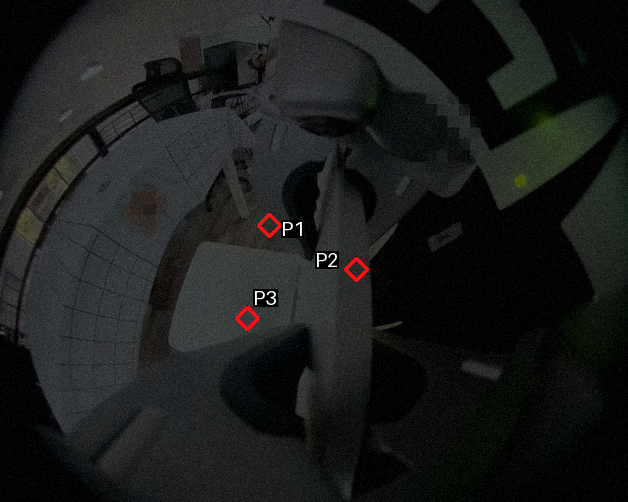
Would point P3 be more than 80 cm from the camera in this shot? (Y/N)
N
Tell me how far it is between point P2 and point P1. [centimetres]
104.9 cm
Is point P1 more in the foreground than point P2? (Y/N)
N
